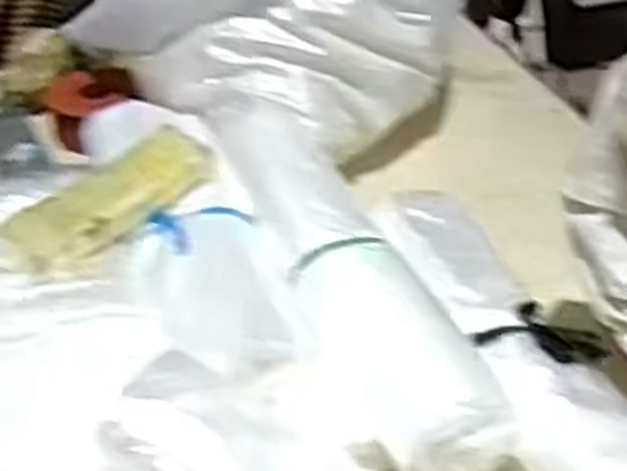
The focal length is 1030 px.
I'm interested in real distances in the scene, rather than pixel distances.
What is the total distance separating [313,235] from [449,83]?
412 millimetres

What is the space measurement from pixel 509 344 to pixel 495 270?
123 mm

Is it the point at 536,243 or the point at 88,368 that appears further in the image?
the point at 536,243

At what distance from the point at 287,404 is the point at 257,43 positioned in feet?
1.291

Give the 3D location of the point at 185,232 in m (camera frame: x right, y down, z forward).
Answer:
(-0.098, -0.002, 0.802)

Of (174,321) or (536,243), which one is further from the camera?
(536,243)

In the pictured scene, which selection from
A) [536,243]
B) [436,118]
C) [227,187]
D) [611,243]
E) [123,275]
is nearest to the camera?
[611,243]

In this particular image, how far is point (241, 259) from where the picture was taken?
0.775m

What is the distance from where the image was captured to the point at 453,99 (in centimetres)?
112.5

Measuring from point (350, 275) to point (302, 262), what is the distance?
0.037 m

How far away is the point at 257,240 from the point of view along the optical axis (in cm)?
79.1

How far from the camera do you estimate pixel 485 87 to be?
1.147 metres

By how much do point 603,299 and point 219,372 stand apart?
0.260 metres

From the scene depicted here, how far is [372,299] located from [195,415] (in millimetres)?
185

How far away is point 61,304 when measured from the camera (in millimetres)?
740

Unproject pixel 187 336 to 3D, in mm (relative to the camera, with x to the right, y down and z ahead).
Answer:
(-87, 70, 714)

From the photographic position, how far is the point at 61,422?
0.653 meters

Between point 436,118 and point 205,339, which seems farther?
point 436,118

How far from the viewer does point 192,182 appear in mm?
855

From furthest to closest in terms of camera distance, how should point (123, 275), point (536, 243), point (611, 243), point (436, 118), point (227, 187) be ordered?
point (436, 118) > point (536, 243) > point (227, 187) > point (123, 275) > point (611, 243)

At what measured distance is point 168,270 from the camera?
771 millimetres

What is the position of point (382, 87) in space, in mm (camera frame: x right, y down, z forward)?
(65, -138, 975)

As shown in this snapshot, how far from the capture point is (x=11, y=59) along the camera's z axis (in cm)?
117.3
